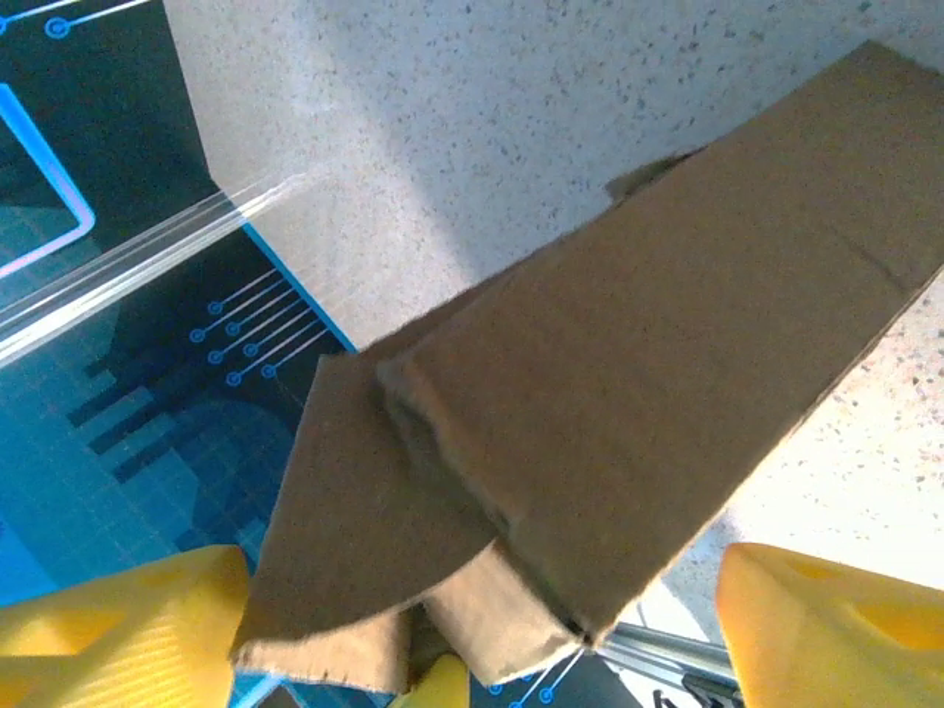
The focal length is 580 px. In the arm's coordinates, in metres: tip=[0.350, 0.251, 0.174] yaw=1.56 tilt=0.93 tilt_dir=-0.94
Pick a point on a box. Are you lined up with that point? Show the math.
Box: pixel (634, 398)
Spot straight below the gripper: (916, 149)
Offset right in the image ≈ 0.000 m
Offset up in the image ≈ 0.015 m (measured parallel to the ground, though from here the point appears below the landing spot)
Image right, in the arm's axes = (cos(yaw), sin(yaw)) = (cos(1.56), sin(1.56)) = (0.011, 1.000)
Image up, in the arm's axes = (-sin(yaw), cos(yaw)) = (-1.000, 0.011)
Move = offset right × image right + offset up × image up = 0.000 × (0.011, 1.000) + 0.015 × (-1.000, 0.011) = (-0.015, 0.000) m
New position = tip + move = (0.350, 0.251) + (-0.015, 0.000) = (0.335, 0.251) m
Distance to move = √((-0.015)² + 0.000²) = 0.015 m
Lined up (within 0.02 m)? 0.015 < 0.02, so yes
